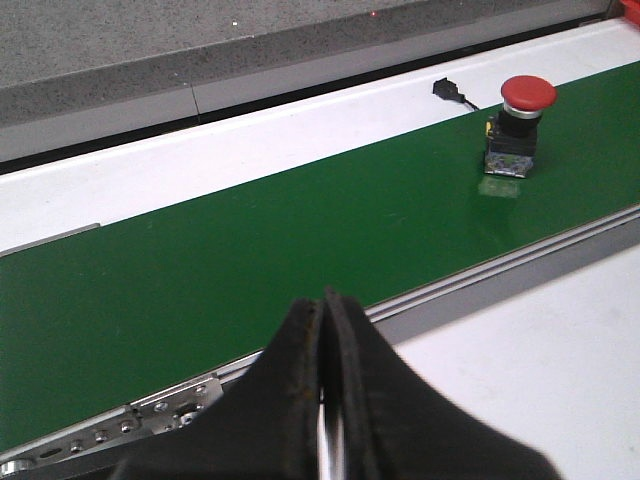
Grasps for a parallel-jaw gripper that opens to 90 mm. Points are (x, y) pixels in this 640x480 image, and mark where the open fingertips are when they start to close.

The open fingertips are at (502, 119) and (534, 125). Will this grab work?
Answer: No

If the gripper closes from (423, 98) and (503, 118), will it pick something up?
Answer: No

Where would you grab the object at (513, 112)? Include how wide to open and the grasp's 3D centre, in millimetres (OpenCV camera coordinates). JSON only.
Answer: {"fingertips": [[476, 112], [563, 132]], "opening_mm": 64, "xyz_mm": [150, -73, 376]}

